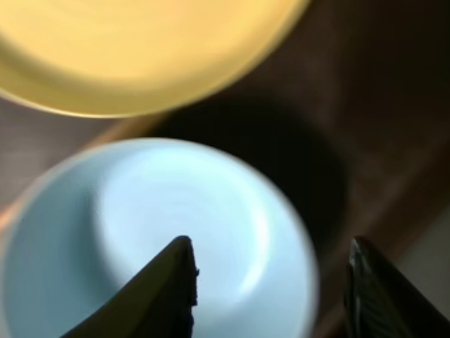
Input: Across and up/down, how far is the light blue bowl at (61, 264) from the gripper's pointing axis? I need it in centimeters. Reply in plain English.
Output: To line the gripper up with the light blue bowl at (61, 264) in its own frame, it should move 9.6 centimeters to the left and 7.1 centimeters down.
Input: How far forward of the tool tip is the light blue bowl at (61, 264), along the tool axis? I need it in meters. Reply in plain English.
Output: The approach-axis offset between the TCP and the light blue bowl at (61, 264) is 0.076 meters.
